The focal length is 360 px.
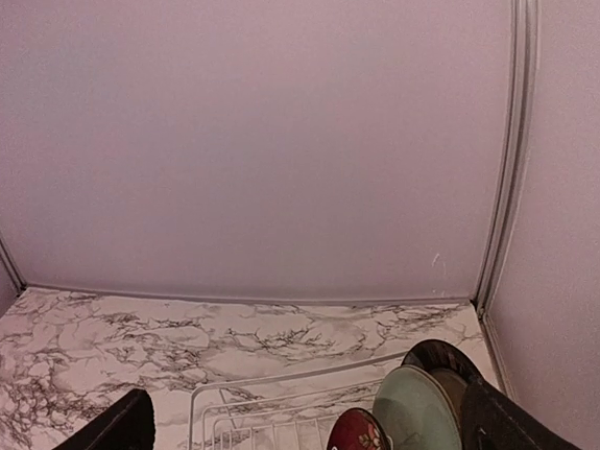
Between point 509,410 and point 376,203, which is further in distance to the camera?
point 376,203

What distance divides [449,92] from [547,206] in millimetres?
223

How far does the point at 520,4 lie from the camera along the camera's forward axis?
0.391 metres

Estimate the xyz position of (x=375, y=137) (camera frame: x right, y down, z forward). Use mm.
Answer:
(117, -136, 542)

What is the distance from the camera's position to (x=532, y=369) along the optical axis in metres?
0.442

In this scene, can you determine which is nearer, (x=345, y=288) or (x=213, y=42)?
(x=213, y=42)

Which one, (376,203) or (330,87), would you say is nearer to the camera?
(330,87)

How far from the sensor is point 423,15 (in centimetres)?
43.9

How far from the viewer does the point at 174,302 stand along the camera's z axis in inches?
28.33

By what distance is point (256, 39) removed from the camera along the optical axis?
48.6 centimetres

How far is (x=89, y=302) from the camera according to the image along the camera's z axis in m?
0.733

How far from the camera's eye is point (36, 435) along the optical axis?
1.372 ft

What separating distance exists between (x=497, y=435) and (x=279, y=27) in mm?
535

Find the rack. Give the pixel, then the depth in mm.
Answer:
(290, 379), 535 mm

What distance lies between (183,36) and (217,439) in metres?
0.607

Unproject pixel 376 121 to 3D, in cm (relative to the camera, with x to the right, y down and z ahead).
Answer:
(11.6, -15.8, 52.8)

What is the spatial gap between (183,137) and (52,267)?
0.550 meters

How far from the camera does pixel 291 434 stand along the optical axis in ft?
1.465
